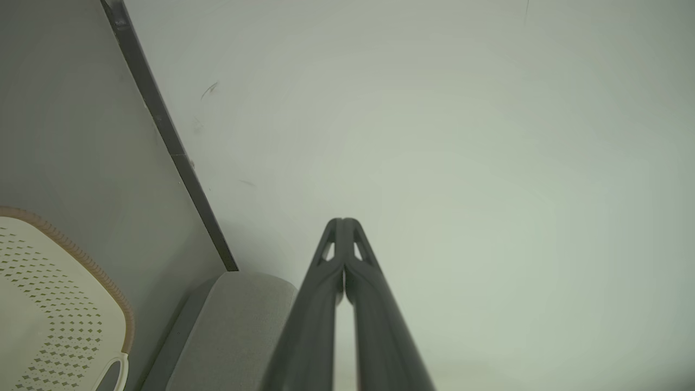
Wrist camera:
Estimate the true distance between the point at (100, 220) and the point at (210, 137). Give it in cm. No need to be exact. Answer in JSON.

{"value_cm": 31}

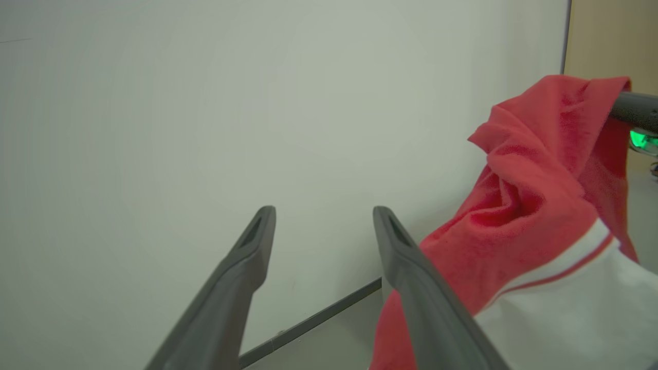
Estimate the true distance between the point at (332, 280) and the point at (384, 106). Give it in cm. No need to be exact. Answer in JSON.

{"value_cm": 62}

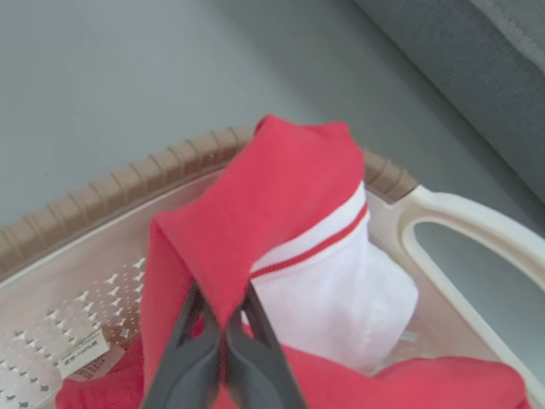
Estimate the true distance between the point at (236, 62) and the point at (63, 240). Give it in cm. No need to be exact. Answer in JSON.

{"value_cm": 31}

